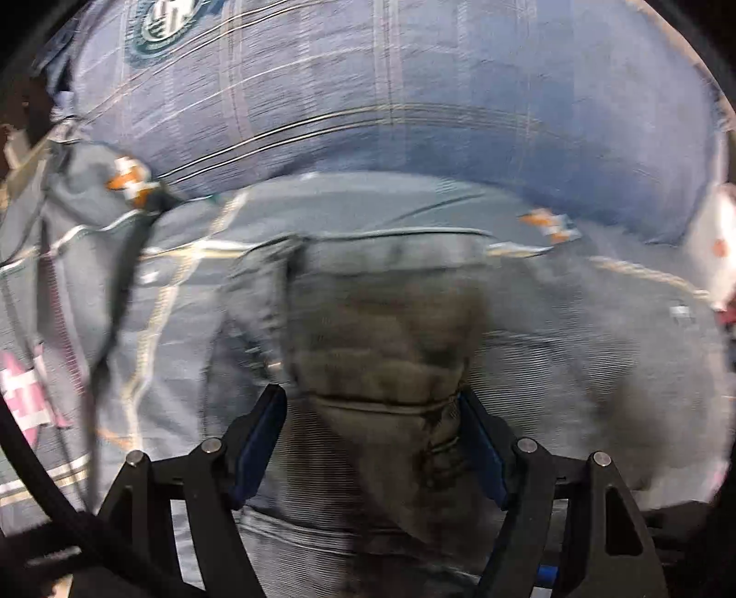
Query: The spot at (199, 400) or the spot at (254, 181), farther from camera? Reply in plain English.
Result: It's the spot at (254, 181).
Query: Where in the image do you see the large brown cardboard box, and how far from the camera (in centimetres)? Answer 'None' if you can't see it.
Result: None
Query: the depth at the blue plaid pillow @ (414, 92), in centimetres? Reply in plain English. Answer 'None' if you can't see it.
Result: 21.1 cm or so.
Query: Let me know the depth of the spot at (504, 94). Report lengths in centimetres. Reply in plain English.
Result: Depth: 20.2 cm.
